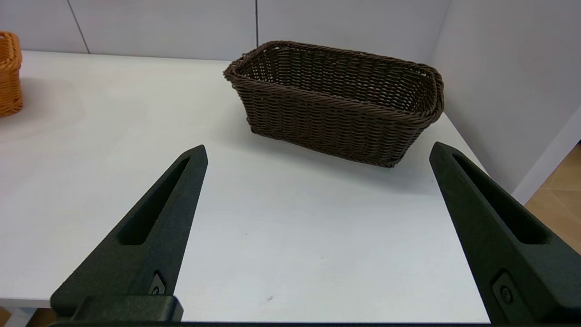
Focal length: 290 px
* **the point at <97, 169>-the point at <101, 18> closer to camera:** The point at <97, 169>
* **line length the point at <95, 261> to the point at <26, 215>:** 35.5 cm
* **depth at the point at <95, 261>:** 7.0 cm
* **camera-to-point at <540, 73> distance:** 37.0 cm
